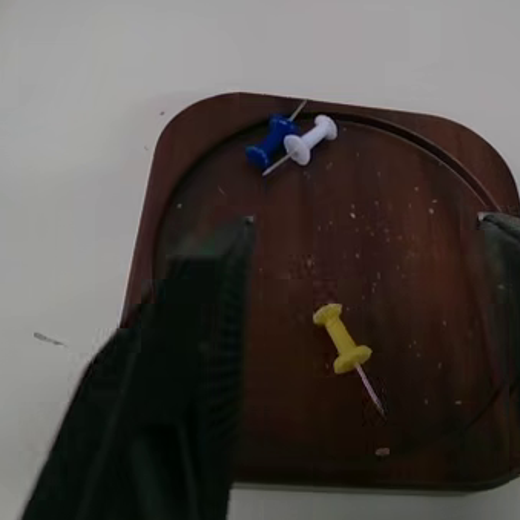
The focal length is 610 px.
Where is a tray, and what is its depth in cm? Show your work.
Position in the image: (329, 290)
Edges: (322, 485), (338, 105)
Size in pixels = √((338 − 322)² + (485 − 105)²) = 380 px
Real size ≈ 9.5 cm
Depth = focal length × real size / size in pixels = 610 × 9.5 / 380 = 15.2 cm
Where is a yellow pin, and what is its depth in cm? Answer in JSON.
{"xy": [344, 342], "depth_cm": 13.0}
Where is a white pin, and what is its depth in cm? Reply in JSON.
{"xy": [310, 135], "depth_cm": 15.9}
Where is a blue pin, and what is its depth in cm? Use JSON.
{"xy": [270, 141], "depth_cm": 15.6}
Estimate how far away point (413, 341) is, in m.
0.137
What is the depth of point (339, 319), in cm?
13.4
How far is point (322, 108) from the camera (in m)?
0.167
